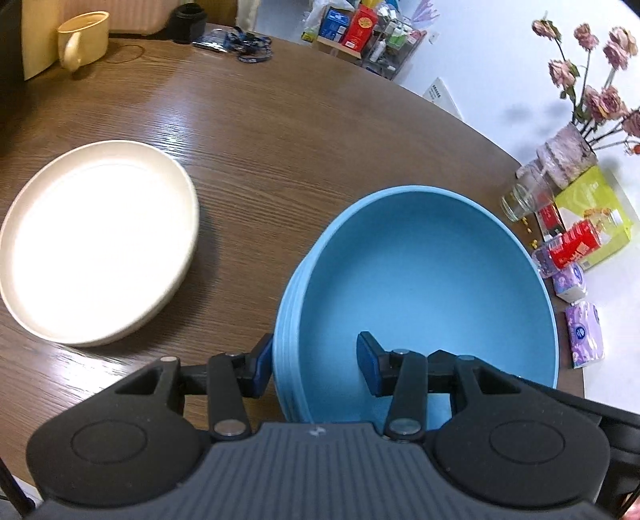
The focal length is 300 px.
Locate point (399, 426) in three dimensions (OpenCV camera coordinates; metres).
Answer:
(0.019, 0.037, 0.061)

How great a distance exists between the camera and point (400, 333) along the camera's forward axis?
17.8 centimetres

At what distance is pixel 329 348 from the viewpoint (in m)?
0.150

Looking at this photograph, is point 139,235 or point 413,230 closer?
point 413,230

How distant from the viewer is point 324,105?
437 millimetres

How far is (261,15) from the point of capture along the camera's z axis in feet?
7.384

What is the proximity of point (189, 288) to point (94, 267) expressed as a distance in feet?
0.304

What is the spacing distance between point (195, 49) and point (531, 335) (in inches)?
24.03

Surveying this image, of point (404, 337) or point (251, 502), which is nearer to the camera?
point (251, 502)

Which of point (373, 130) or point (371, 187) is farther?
point (373, 130)

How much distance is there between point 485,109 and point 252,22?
0.933 metres

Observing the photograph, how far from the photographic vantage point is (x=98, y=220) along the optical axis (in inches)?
8.71

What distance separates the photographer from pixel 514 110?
2.657 ft

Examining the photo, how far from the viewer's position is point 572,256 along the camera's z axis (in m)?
0.419

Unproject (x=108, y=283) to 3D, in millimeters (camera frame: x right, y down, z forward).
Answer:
(-178, 15, 206)

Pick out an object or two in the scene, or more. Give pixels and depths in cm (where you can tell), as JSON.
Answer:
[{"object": "brown round table", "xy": [300, 119], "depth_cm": 39.7}, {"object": "yellow mug", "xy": [83, 38]}, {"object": "ribbed blue bowl", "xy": [420, 280], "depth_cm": 17.8}, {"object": "cream plate", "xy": [95, 239], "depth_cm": 21.5}]

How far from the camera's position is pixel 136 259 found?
223mm

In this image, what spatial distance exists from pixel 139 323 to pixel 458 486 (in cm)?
21.0
